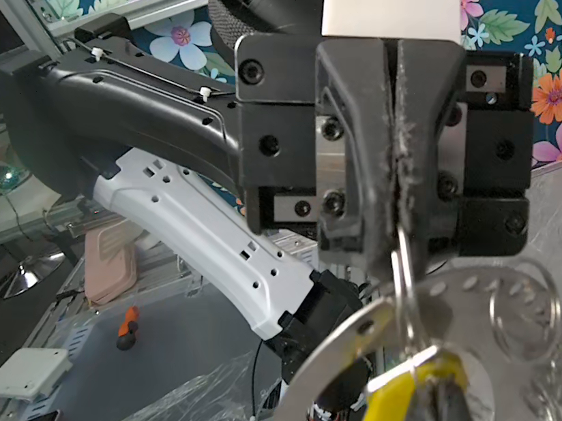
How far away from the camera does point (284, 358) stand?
0.458 metres

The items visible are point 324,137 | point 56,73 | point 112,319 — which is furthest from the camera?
point 112,319

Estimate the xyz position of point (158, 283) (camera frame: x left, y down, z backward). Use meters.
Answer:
(0.181, 0.106, -0.879)

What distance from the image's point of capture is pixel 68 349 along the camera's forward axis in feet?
2.692

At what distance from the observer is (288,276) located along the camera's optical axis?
458 mm

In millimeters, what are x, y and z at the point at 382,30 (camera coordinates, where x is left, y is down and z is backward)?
(-33, -55, -145)

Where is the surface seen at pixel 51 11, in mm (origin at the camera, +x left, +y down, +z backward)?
(270, -237, -671)

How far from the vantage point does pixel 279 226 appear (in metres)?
0.181

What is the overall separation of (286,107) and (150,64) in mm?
219

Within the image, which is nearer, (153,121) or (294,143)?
(294,143)

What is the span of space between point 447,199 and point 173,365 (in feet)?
2.065

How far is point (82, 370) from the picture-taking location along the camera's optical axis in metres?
0.798

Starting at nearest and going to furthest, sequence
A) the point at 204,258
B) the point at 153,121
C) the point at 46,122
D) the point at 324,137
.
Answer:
the point at 324,137, the point at 153,121, the point at 46,122, the point at 204,258

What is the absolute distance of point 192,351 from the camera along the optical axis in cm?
71.8

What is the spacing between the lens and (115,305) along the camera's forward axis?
0.890m

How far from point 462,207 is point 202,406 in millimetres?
551

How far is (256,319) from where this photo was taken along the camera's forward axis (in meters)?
0.453

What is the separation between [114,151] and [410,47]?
0.353 metres

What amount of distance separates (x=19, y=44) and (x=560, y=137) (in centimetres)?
80.7

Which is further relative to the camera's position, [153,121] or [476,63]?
[153,121]

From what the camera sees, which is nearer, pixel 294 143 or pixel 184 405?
pixel 294 143

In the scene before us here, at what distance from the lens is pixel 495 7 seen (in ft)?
1.911

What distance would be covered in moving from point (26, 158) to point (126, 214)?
0.077m
